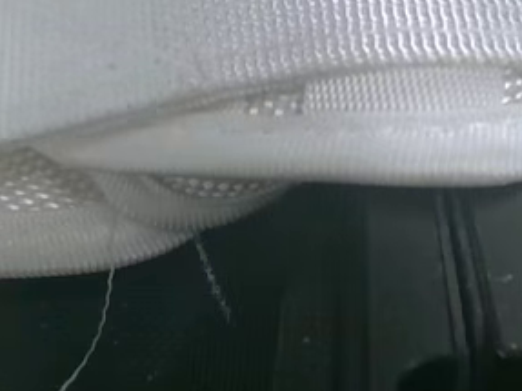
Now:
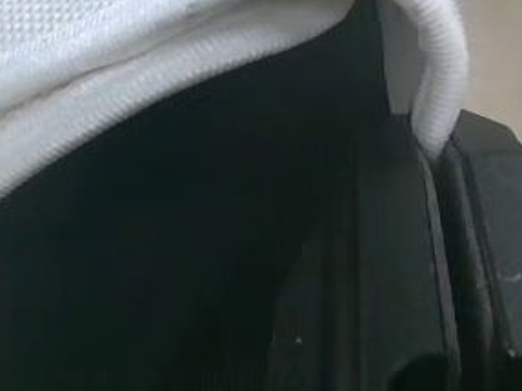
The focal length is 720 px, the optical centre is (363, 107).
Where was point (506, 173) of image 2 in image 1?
on the gripper
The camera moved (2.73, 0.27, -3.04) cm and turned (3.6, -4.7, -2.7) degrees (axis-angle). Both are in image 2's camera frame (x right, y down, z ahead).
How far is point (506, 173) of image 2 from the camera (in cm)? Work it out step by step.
In image 1: it moves with the camera, so can't triangulate
Estimated depth: about 7.2 cm
